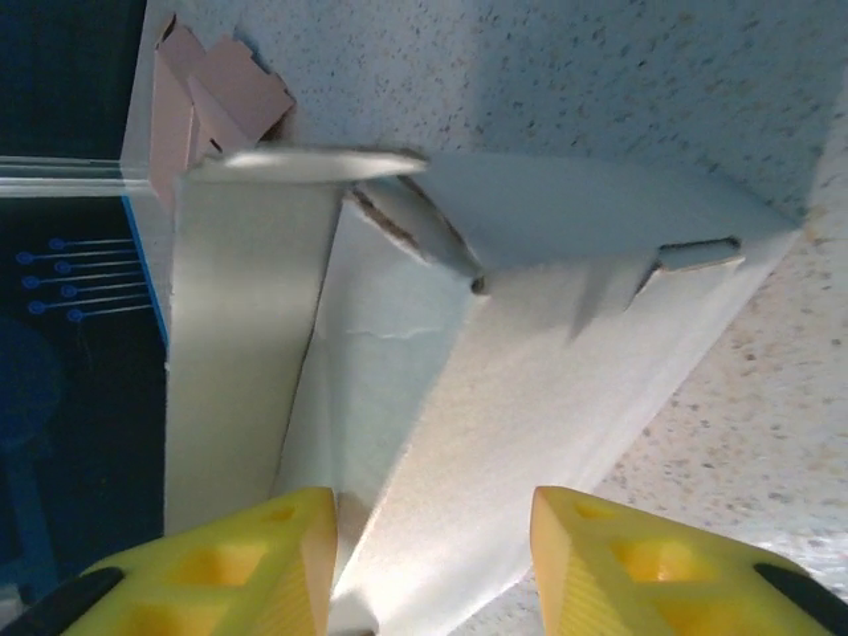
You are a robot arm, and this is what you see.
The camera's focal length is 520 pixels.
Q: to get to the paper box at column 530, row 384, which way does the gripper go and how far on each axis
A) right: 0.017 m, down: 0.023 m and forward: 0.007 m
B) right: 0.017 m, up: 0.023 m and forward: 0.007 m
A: B) right: 0.017 m, up: 0.023 m and forward: 0.007 m
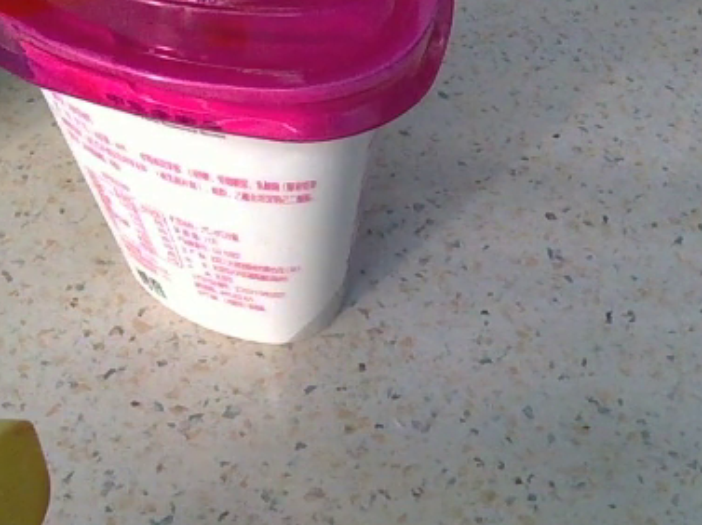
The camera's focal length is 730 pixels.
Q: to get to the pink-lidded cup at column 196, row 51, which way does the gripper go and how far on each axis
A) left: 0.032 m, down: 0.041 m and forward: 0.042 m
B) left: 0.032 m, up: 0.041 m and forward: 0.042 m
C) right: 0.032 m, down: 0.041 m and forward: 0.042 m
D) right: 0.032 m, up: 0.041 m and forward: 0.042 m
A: B) left: 0.032 m, up: 0.041 m and forward: 0.042 m
